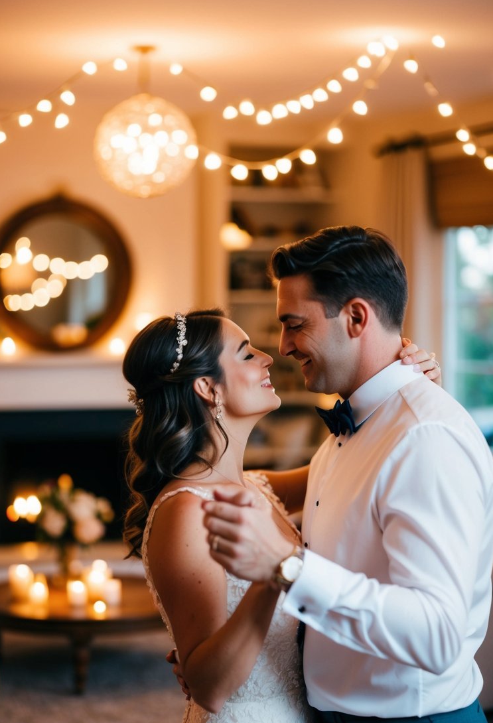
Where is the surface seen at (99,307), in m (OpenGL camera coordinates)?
(-0.99, 0.37, -6.47)

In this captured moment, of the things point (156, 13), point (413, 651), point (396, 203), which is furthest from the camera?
point (396, 203)

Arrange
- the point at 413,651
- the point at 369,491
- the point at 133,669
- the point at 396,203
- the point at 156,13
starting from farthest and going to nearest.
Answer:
the point at 396,203
the point at 133,669
the point at 156,13
the point at 369,491
the point at 413,651

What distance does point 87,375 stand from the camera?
20.8 ft

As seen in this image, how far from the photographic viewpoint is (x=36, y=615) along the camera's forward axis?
4.28 meters

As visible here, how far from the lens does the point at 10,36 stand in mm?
4345

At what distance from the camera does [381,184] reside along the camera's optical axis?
20.7 ft

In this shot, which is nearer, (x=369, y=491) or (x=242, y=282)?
(x=369, y=491)

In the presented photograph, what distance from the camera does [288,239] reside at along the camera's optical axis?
678 centimetres

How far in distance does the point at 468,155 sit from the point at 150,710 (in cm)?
365

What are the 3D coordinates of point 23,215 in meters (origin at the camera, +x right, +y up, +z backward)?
(-1.45, 0.95, -6.24)

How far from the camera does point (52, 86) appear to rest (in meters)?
5.44

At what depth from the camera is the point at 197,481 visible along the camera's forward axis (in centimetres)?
199

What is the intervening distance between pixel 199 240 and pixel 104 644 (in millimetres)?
2979

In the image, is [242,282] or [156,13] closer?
[156,13]

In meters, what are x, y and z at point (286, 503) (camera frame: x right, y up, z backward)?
(0.11, -0.37, -2.51)

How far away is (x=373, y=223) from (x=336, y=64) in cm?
179

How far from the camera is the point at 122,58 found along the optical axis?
4.79 meters

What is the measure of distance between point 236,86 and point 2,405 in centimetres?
250

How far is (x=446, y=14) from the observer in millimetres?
4024

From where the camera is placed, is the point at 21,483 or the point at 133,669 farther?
the point at 21,483

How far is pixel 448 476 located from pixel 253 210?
5754mm

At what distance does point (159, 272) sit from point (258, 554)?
531 centimetres
